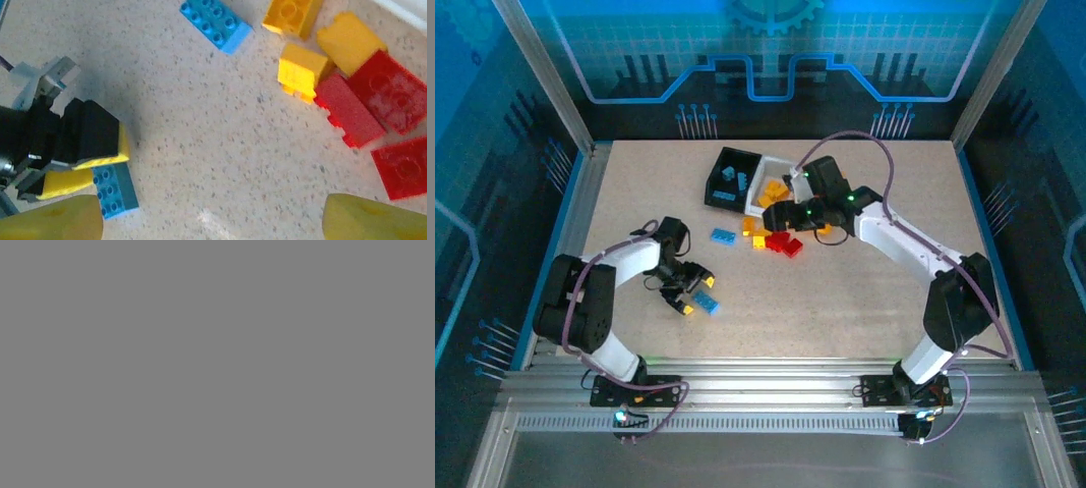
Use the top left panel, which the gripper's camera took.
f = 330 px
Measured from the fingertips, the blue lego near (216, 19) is 0.213 m away.
